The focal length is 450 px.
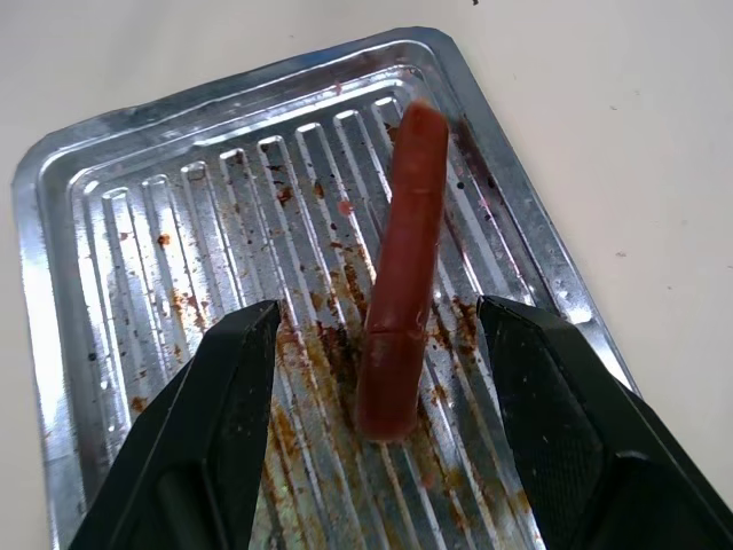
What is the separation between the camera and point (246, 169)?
0.145m

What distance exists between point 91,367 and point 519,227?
0.417 ft

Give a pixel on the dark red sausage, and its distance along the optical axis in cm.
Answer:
(401, 275), 11.5 cm

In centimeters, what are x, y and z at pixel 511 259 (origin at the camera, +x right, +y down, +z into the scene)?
(4.2, -0.4, 12.4)

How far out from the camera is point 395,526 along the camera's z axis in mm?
110

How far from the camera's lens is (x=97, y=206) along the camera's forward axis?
0.145m

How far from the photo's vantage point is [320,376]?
0.401 ft

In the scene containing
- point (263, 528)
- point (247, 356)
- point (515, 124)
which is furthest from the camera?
point (515, 124)

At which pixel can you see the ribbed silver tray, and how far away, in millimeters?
[103, 206], 145 millimeters

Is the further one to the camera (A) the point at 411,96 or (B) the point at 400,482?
(A) the point at 411,96

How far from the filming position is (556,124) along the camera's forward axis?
139 mm

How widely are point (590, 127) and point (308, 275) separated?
3.84 inches

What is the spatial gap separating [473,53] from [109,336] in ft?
0.479

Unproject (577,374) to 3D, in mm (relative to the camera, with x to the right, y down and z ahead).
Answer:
(32, 15, 66)

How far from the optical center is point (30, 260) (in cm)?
13.3

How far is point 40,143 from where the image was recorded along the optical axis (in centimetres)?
14.6

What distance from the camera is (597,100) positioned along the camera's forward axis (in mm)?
141

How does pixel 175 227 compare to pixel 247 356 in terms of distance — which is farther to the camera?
pixel 175 227

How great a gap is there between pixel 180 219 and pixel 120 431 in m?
0.064
